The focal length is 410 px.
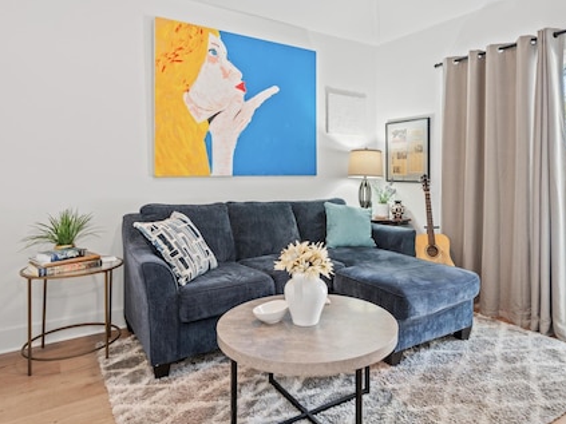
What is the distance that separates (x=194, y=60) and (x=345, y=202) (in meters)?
1.99

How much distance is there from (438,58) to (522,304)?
2281 millimetres

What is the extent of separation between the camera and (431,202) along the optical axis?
3895 mm

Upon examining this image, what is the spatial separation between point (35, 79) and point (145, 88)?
0.70 metres

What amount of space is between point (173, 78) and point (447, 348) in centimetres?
276

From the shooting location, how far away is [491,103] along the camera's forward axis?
3122mm

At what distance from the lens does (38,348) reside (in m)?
2.85

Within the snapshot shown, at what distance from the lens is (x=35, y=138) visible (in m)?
2.81

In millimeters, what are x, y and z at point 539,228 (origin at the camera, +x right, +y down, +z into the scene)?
(1839, 112, 2864)

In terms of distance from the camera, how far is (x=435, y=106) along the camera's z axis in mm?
3799

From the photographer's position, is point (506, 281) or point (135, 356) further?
point (506, 281)

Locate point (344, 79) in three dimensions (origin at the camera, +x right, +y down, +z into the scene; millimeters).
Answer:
(648, -1387, 4203)

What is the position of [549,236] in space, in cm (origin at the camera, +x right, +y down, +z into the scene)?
(189, 17, 284)

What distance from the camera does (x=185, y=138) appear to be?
3329 mm

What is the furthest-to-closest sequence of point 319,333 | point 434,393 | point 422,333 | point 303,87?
point 303,87, point 422,333, point 434,393, point 319,333

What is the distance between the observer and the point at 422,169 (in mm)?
3928

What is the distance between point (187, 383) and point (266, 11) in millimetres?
2928

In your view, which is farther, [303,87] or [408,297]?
[303,87]

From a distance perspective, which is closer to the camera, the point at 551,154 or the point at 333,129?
the point at 551,154

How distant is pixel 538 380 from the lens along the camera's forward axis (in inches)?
86.1

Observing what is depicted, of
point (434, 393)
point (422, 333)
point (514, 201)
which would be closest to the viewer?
point (434, 393)

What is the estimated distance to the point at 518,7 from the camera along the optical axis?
10.1 ft

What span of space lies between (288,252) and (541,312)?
2104 millimetres
